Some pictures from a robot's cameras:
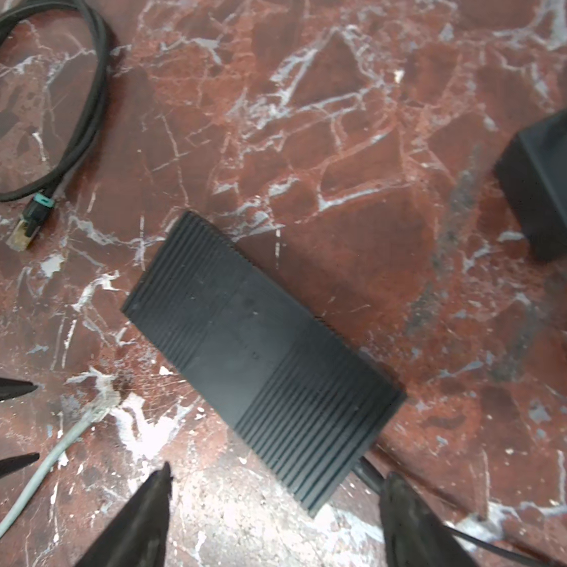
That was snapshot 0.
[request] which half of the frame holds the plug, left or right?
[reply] left
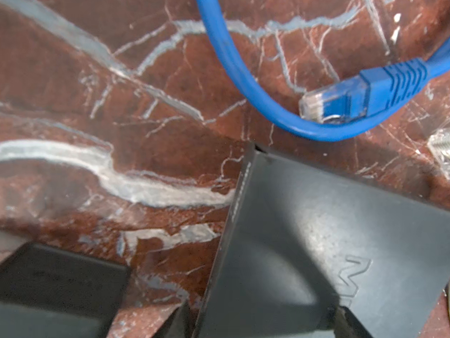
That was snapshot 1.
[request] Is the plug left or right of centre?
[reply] right
